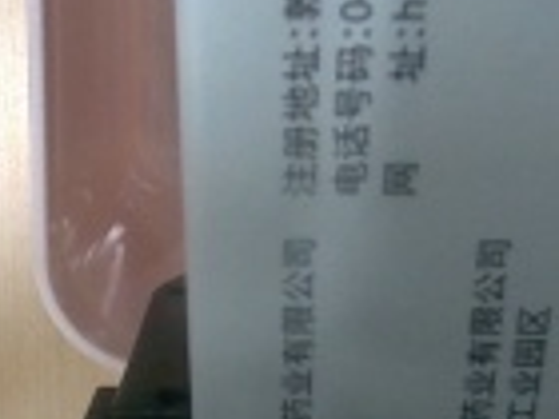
[INFO] estimated 3D distance, the carton @ (417, 225) to pixel (309, 261): 0.8cm.
[INFO] depth of the carton @ (417, 225): 6.3cm.
[INFO] true distance pixel (449, 201) to pixel (245, 197): 1.4cm.
